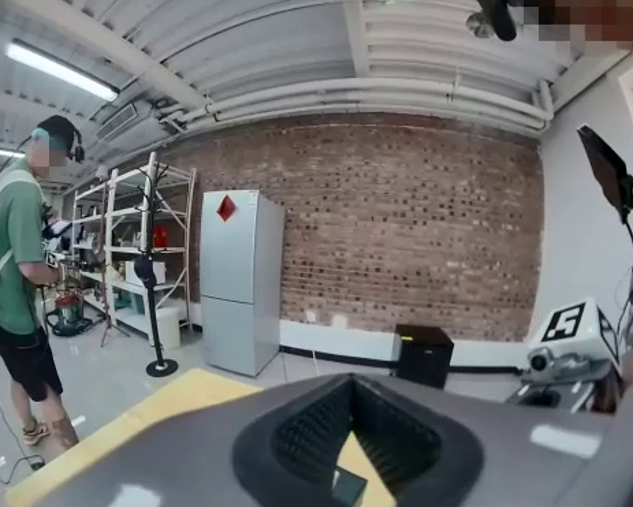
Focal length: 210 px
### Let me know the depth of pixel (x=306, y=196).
Looks like 6.7 ft.

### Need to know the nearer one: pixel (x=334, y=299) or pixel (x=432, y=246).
It looks like pixel (x=432, y=246) is nearer.

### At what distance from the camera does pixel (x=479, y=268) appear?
Pixel (x=479, y=268) sits about 5.2 ft away.

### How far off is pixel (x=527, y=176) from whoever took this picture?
Estimated at 4.6 ft.

